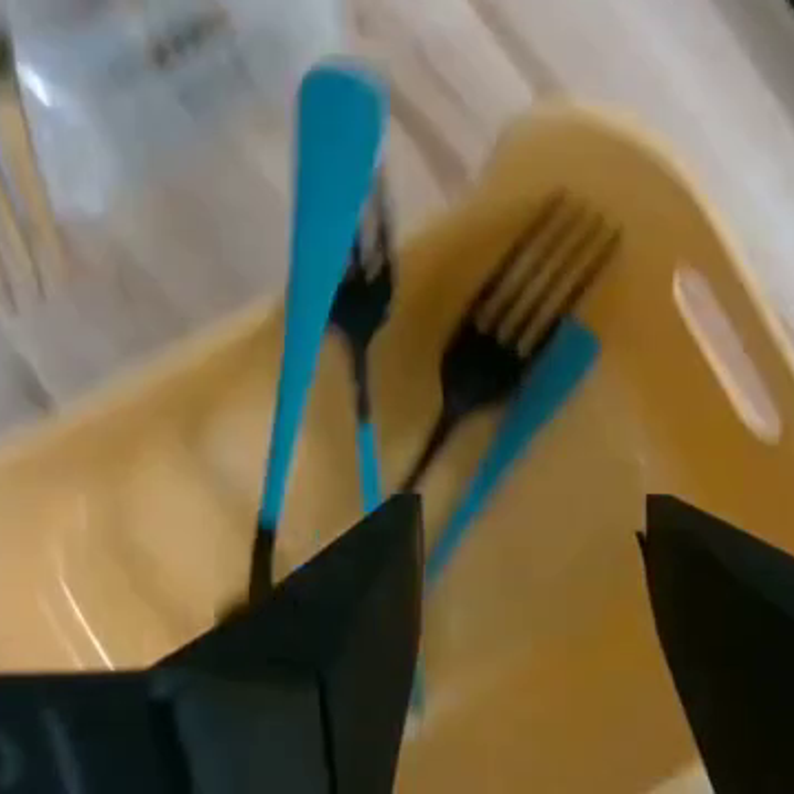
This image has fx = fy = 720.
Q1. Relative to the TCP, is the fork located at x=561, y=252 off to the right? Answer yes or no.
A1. yes

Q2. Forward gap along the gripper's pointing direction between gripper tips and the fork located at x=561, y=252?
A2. roughly 9.2 cm

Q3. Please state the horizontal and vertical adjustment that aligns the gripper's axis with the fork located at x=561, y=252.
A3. right 1.2 cm, up 2.5 cm

